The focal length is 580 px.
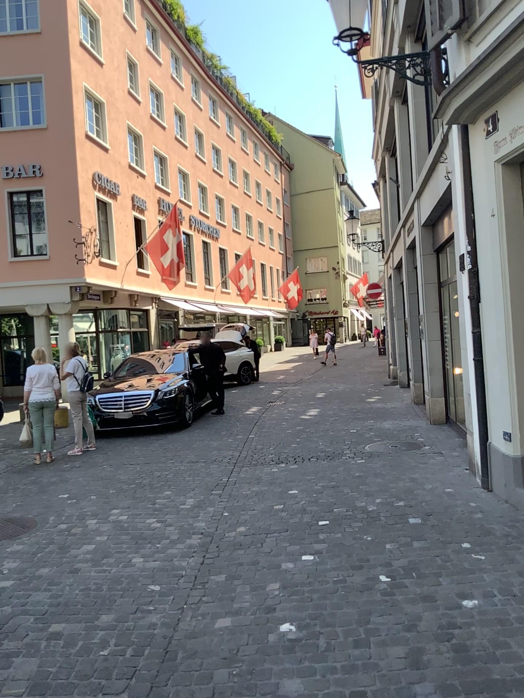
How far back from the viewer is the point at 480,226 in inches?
192

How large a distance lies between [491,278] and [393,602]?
2.70 metres

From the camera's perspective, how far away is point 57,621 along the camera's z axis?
3.30m

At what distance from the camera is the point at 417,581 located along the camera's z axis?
11.3ft

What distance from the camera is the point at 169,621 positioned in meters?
3.24

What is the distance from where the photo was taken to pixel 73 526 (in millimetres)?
4938

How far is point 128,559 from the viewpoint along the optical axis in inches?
165

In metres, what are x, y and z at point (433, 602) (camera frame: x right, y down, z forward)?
(0.93, 1.40, 3.17)

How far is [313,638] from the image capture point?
294cm

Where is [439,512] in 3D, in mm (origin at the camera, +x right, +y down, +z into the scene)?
(1407, 1323, 4633)

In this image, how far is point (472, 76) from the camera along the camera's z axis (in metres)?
4.45

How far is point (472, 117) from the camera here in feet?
15.9

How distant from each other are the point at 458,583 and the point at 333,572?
76 cm

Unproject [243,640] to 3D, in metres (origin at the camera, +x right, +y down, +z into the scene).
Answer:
(-0.10, 1.51, 2.98)
